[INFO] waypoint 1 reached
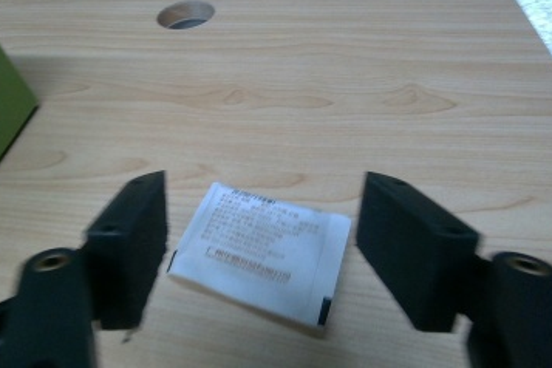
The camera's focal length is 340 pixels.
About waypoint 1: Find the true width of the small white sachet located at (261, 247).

Roughly 4.6 centimeters.

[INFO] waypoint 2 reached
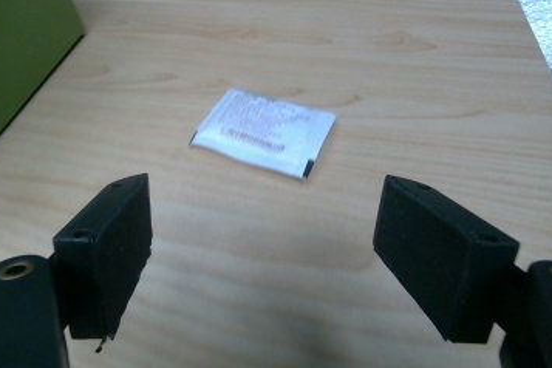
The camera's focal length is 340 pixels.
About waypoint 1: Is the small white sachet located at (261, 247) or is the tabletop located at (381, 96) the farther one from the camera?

That's the tabletop.

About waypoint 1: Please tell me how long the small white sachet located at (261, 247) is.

It measures roughly 6.5 centimeters.

